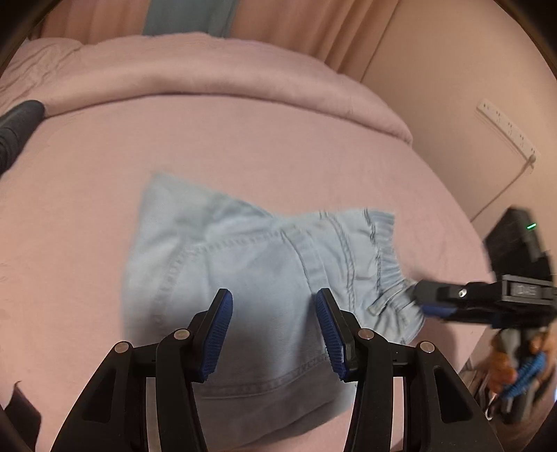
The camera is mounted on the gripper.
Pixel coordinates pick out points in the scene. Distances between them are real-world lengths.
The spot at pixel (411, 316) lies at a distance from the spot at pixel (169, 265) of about 20.4 cm.
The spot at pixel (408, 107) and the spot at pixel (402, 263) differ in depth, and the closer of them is the spot at pixel (402, 263).
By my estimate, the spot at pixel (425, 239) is 27.3 cm from the camera.
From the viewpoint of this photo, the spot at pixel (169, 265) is 13.8 cm away.
